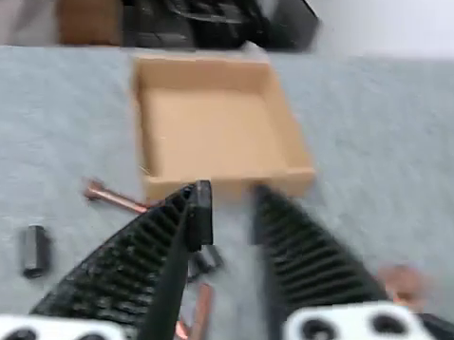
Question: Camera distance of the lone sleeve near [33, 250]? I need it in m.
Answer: 0.329

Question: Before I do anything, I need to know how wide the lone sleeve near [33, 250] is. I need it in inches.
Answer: 0.9

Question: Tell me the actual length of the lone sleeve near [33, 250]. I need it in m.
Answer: 0.041

